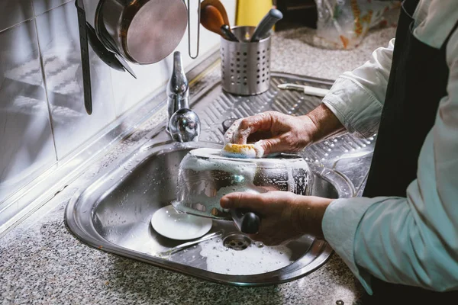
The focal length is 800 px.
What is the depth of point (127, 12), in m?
1.247
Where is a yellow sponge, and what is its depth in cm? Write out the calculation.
Position in the image: (242, 151)
Endpoints: (221, 151), (262, 151)
Apparent size = 262 - 221 = 41 px
Physical size ≈ 6.4 cm
Distance from the camera = focal length * physical size / apparent size = 800 * 6.4 / 41 = 124.9 cm
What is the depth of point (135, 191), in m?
1.427
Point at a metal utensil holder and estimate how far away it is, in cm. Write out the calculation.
Position in the image: (245, 63)
Endpoints: (243, 27), (246, 94)
Apparent size = sqrt((246 - 243)^2 + (94 - 27)^2) = 67 px
Physical size ≈ 14.2 cm
Distance from the camera = focal length * physical size / apparent size = 800 * 14.2 / 67 = 169.6 cm
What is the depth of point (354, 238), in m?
1.027
